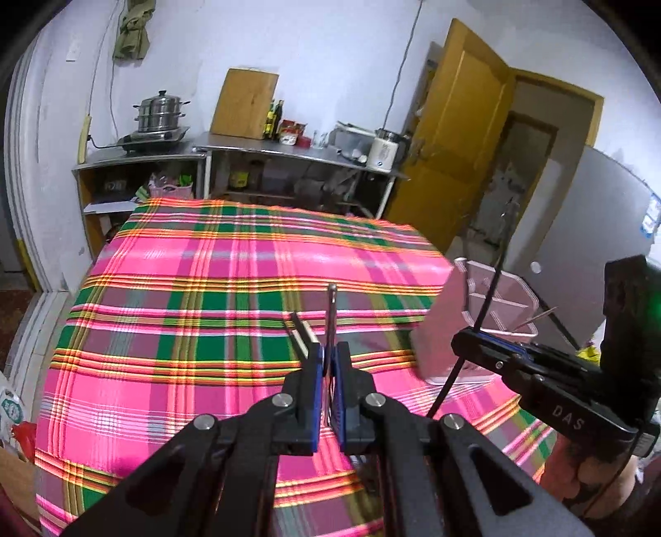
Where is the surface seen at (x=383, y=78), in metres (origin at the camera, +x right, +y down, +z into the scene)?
(0.387, -1.397, 1.275)

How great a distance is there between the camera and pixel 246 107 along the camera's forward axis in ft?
3.80

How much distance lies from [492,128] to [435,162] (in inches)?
25.87

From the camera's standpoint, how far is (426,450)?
62 millimetres

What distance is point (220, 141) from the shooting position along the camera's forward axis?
3.512ft

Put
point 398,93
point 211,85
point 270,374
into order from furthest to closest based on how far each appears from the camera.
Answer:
point 398,93, point 211,85, point 270,374

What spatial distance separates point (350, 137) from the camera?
1342 millimetres

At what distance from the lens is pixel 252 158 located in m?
1.32

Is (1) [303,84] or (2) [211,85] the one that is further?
(1) [303,84]

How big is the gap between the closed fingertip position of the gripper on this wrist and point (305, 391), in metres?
0.05

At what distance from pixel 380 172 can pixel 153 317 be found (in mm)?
1300

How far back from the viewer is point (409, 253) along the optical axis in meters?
0.58

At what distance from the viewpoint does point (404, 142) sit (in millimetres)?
1227

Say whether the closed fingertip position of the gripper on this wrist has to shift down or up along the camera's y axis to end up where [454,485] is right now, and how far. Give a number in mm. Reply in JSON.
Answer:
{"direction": "down", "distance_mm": 19}

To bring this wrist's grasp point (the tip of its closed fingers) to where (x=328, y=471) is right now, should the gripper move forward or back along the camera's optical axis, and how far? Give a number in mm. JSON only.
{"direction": "forward", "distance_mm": 61}

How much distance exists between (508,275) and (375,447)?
361 millimetres

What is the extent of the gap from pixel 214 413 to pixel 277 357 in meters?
0.10

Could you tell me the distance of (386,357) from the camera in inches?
12.54

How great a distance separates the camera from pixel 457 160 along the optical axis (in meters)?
1.49

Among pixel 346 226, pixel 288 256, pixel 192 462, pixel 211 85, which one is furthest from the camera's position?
pixel 211 85

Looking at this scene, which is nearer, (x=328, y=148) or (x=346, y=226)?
(x=346, y=226)

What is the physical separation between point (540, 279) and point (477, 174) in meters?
1.15

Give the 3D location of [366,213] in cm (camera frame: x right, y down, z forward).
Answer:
(26.5, -46.7, 163.1)

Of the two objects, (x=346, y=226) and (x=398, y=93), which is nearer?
(x=346, y=226)

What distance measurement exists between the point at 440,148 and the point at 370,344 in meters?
1.58

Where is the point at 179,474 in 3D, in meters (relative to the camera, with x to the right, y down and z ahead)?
(-0.041, 0.053, 0.047)

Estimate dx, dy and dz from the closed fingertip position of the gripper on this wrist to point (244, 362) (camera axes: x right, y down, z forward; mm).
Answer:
(-91, 52, 132)
